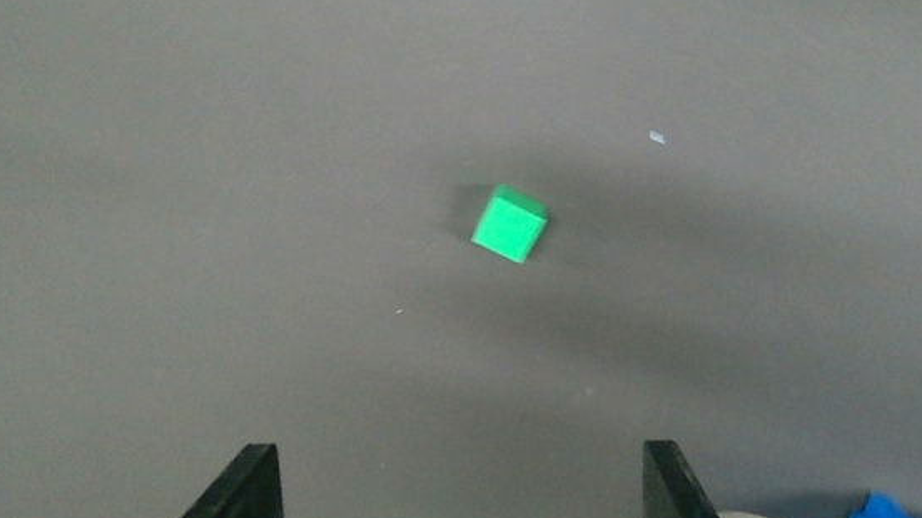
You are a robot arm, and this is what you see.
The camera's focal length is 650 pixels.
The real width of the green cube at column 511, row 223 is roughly 39 mm.
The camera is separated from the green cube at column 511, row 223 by 429 mm.
